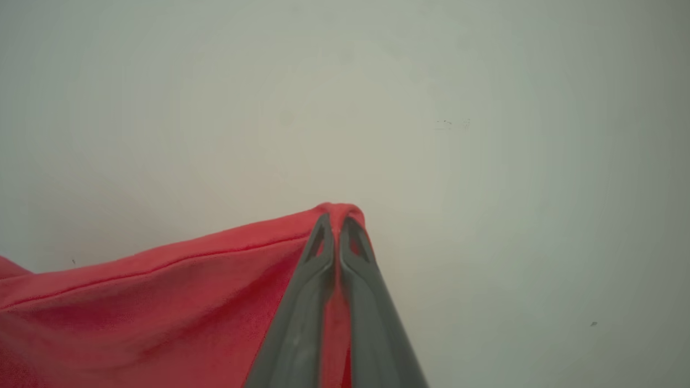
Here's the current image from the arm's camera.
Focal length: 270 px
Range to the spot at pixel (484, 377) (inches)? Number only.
10.2
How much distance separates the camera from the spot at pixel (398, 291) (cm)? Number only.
26.0
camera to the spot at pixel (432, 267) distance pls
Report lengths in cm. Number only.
25.1
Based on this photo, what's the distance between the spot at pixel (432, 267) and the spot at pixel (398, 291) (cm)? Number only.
4.1
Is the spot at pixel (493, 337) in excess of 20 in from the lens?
nope
